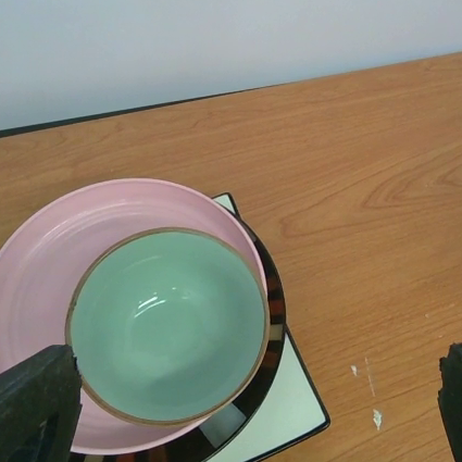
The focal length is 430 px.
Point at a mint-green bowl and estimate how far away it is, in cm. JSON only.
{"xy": [166, 328], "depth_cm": 28.5}
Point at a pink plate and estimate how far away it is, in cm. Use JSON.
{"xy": [27, 290], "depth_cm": 30.9}
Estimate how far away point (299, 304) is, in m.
0.369
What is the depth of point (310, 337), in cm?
35.3
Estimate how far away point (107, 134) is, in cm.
46.6
